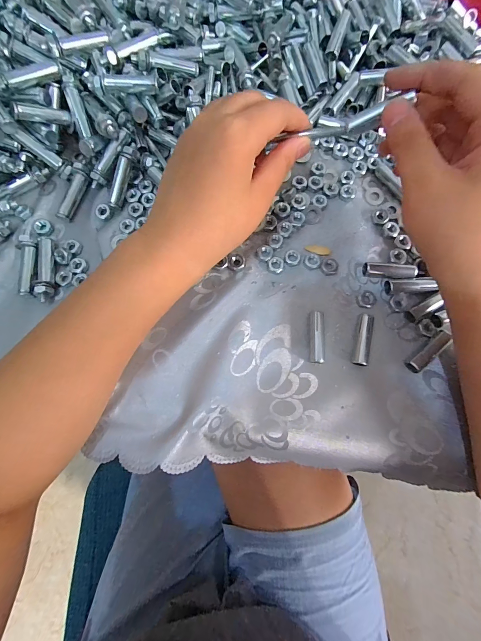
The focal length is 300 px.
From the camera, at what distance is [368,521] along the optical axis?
36.36 inches

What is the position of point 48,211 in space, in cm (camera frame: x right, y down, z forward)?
(-16.7, -9.5, 25.7)

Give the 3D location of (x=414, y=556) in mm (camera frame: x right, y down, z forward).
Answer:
(491, 664, 862)

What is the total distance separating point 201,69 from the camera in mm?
261

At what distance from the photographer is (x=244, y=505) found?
31.0 centimetres

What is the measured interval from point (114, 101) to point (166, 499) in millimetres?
425

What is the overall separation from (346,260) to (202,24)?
25.8 cm

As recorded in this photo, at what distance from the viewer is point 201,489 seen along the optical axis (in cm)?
36.5

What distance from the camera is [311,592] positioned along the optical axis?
281 mm

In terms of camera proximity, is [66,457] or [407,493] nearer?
[66,457]

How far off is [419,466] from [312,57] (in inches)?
13.93

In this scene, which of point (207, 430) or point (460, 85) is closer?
point (460, 85)

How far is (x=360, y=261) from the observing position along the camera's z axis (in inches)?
9.84

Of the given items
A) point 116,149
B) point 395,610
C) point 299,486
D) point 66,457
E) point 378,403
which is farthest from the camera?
point 395,610

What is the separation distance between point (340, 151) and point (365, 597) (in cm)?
42.5

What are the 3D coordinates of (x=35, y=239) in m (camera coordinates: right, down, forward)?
(-0.169, -0.066, 0.243)

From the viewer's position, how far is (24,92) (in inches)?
9.06

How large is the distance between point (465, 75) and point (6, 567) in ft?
1.233

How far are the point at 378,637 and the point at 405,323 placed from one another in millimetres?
322

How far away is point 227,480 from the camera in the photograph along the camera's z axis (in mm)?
323

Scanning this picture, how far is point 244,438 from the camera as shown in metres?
0.223

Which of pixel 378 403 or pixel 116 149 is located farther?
pixel 116 149

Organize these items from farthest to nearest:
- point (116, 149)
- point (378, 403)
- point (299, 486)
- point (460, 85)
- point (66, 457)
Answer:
point (299, 486)
point (116, 149)
point (378, 403)
point (66, 457)
point (460, 85)
